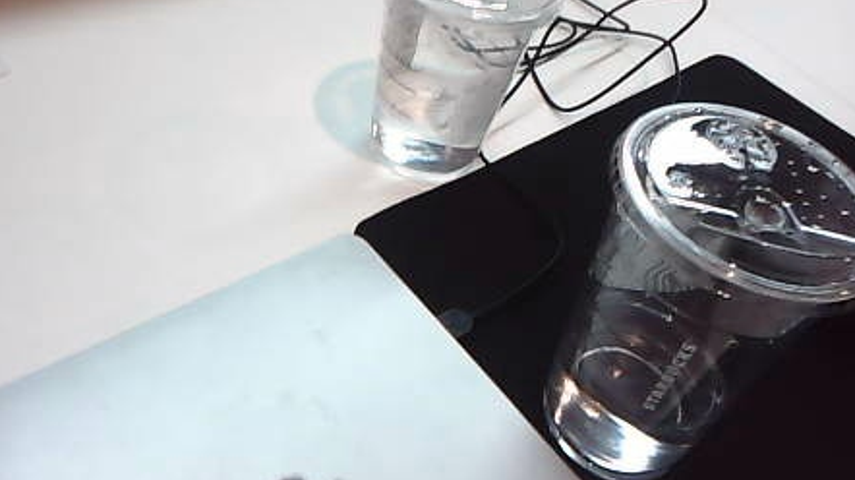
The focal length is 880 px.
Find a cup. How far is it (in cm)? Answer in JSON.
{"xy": [741, 235], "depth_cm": 29.7}
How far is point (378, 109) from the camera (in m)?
0.51
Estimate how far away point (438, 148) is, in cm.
49.8
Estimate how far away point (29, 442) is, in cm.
32.9
